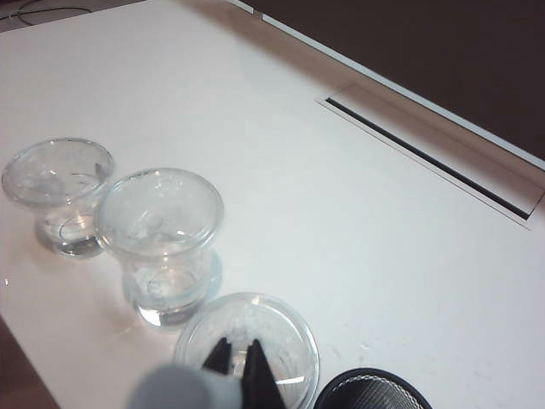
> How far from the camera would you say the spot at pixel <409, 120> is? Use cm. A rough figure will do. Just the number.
70
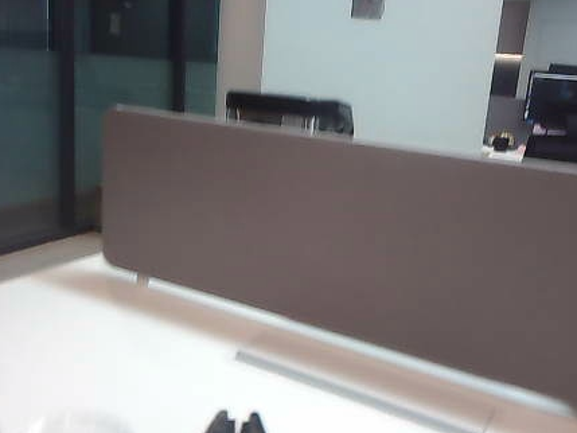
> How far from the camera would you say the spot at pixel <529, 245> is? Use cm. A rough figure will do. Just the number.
82
